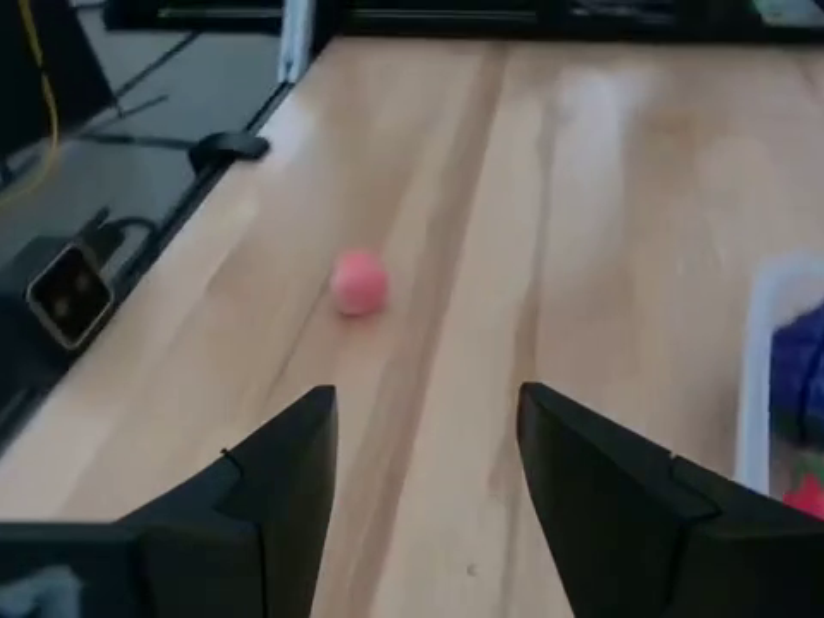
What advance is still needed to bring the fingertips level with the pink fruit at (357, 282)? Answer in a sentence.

Along the gripper's pointing direction, the pink fruit at (357, 282) lies ahead of the fingertips by 18.0 cm.

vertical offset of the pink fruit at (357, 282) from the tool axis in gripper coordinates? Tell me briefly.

It's 3.2 cm down in the gripper's frame.

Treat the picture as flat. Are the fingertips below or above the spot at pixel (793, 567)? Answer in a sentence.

The fingertips appear above the spot at pixel (793, 567) in the picture.

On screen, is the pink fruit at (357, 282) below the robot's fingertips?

No.

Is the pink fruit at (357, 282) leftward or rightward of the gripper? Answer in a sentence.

The pink fruit at (357, 282) is positioned to the gripper's left.

